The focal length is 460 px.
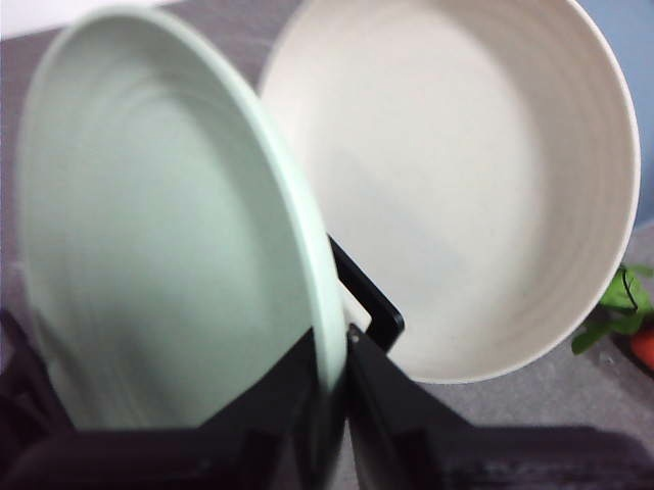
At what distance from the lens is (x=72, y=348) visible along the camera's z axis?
221 millimetres

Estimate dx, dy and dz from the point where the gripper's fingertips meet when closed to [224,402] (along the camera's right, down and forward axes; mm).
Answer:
(-39, 29, 33)

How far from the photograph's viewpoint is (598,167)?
0.18 metres

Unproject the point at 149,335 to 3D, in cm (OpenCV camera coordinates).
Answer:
(-7.6, 3.7, 19.0)

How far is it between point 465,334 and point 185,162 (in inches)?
5.89

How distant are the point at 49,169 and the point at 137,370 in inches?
3.76

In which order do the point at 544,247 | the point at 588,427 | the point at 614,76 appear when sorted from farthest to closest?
1. the point at 544,247
2. the point at 614,76
3. the point at 588,427

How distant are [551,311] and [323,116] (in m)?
0.15

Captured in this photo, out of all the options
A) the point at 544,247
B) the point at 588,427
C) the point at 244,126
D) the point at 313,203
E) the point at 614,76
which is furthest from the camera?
the point at 544,247

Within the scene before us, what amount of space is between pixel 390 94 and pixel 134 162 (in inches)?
5.14

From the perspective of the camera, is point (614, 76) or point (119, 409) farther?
point (119, 409)

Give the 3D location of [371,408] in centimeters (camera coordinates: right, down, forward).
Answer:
(0.7, 3.3, 9.3)

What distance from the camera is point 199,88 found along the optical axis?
0.14 metres

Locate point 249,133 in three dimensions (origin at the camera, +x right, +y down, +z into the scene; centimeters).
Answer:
(-2.4, -3.1, 12.9)

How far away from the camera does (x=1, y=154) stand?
1.160 feet

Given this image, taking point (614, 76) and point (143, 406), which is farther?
point (143, 406)

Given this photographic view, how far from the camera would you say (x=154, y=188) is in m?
0.17

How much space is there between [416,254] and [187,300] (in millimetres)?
120

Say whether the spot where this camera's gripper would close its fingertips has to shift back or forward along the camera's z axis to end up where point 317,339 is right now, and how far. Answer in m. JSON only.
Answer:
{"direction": "back", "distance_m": 0.031}

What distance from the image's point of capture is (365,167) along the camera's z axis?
0.831 feet

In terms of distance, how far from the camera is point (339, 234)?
26.7 cm

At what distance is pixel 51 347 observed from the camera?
0.22 metres

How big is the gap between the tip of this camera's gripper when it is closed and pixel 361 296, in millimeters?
82

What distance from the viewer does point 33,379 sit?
218 mm

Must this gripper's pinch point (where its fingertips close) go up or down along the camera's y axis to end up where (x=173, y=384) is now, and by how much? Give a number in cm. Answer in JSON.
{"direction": "down", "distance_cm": 2.8}

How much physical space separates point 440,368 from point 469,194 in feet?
0.28

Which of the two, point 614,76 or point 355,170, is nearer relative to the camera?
point 614,76
